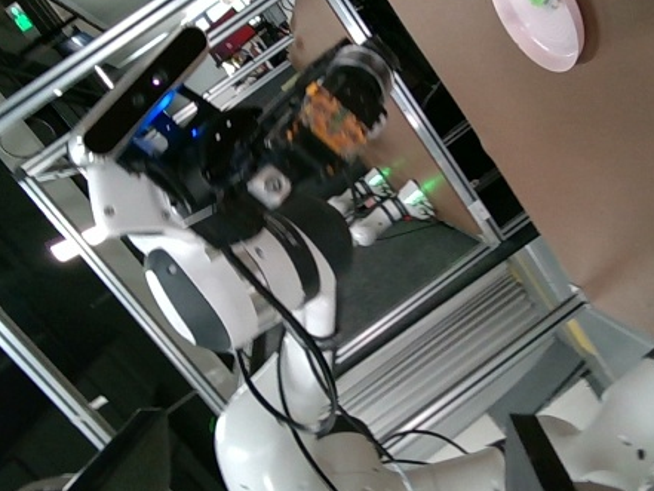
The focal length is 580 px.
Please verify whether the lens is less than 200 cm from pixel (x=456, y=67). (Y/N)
Y
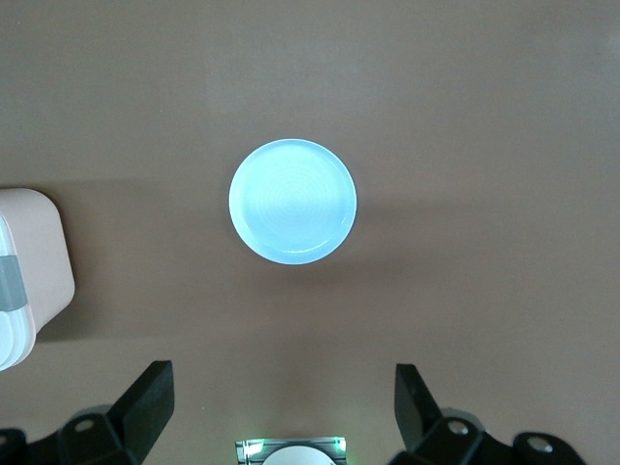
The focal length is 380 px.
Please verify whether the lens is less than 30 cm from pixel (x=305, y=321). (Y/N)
N
